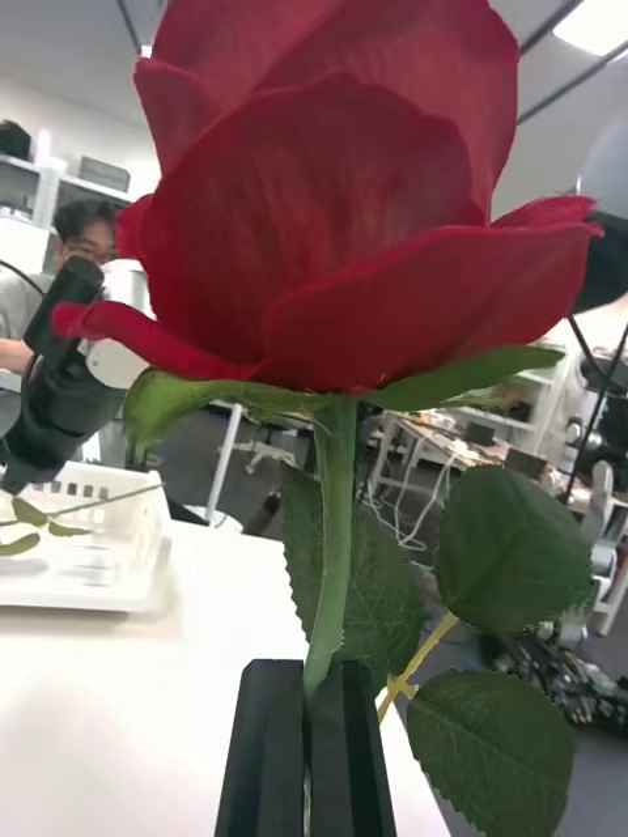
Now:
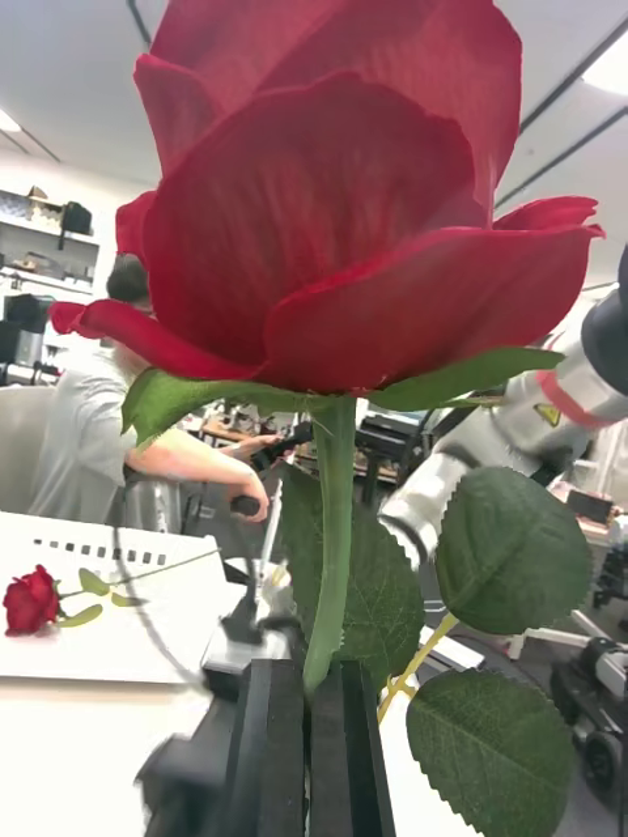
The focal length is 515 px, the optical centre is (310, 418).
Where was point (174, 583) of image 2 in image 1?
[116, 516]
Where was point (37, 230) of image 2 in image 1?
out of view
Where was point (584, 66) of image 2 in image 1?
[554, 20]
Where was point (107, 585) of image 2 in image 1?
[45, 515]
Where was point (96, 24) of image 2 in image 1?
out of view
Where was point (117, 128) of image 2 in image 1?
[59, 40]
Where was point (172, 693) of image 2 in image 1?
[111, 619]
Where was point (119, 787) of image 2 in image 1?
[55, 703]
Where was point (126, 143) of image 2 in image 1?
[70, 58]
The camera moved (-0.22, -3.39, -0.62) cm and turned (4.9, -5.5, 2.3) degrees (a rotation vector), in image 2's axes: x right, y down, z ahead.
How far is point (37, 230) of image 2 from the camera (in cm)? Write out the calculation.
Match in image 1: out of view, so can't triangulate
Depth by eye ≈ 549.6 cm
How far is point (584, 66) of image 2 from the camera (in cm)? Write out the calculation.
Match in image 1: (554, 20)
Lens distortion: too large to triangulate
Depth by eye ≈ 259.3 cm
